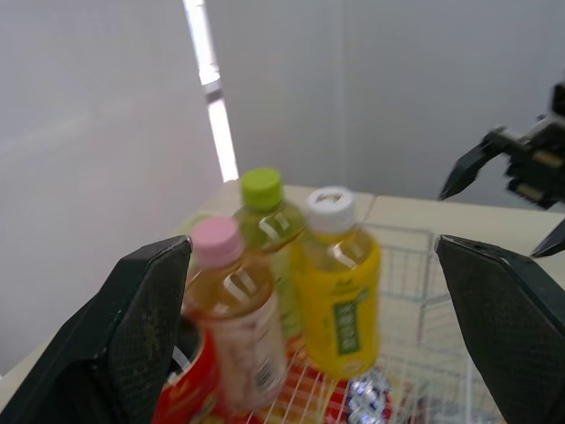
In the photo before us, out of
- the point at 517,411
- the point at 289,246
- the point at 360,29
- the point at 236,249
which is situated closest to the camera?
the point at 517,411

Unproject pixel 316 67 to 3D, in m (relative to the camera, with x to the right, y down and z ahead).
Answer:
(0.083, -0.346, 0.859)

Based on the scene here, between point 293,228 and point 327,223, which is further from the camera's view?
point 293,228

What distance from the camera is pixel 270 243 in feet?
0.91

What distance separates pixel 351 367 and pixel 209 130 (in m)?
0.77

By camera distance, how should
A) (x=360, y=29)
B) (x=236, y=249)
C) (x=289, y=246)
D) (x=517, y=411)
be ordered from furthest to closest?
(x=360, y=29)
(x=289, y=246)
(x=236, y=249)
(x=517, y=411)

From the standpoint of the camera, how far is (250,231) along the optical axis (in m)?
0.28

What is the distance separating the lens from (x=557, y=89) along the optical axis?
0.24 m

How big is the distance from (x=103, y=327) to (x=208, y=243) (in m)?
0.15

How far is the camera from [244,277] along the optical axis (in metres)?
0.23

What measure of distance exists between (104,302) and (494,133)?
0.991 ft

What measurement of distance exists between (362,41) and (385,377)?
0.72m

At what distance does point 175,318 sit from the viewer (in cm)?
8.6

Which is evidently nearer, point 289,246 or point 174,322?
point 174,322

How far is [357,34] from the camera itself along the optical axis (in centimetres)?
81.2

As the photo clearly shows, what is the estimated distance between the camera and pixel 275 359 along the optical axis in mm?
264

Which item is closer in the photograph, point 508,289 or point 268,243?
point 508,289

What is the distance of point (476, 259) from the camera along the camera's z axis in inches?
3.23

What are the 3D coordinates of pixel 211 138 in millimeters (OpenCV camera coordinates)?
(-183, -192, 934)

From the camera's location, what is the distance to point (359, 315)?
0.804 feet

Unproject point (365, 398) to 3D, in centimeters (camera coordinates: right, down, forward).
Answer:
(7.5, 16.8, 32.1)

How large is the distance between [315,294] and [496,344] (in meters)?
0.17

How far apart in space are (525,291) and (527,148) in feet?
0.83
